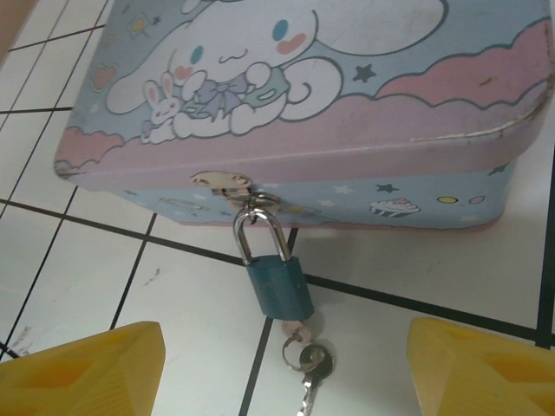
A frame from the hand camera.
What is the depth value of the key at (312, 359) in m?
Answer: 0.141
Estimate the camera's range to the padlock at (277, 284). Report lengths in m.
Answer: 0.134
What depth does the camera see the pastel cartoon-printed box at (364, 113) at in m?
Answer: 0.083
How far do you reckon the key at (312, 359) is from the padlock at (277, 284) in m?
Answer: 0.036
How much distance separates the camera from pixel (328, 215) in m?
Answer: 0.138
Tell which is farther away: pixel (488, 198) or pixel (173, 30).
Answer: pixel (173, 30)
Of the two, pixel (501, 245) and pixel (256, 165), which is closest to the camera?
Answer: pixel (256, 165)
